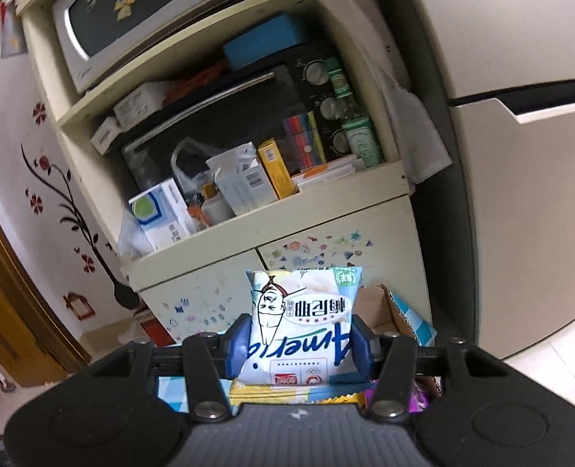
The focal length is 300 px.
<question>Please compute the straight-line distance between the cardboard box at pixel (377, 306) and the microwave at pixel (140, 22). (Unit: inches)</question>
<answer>The Euclidean distance from the cardboard box at pixel (377, 306) to the microwave at pixel (140, 22) measures 23.2 inches.</answer>
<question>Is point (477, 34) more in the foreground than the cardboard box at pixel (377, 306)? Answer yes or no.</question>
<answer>Yes.</answer>
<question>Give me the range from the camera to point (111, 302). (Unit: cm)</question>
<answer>Measured from the camera, point (111, 302) is 115.8 centimetres away.</answer>
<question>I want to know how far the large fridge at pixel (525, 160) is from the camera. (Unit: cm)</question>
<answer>Seen from the camera, the large fridge at pixel (525, 160) lies at a depth of 31.9 centimetres.</answer>
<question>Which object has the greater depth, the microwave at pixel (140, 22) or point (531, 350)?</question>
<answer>Of the pair the microwave at pixel (140, 22) and point (531, 350), the one farther out is point (531, 350).</answer>
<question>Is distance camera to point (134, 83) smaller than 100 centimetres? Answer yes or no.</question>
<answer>Yes.</answer>
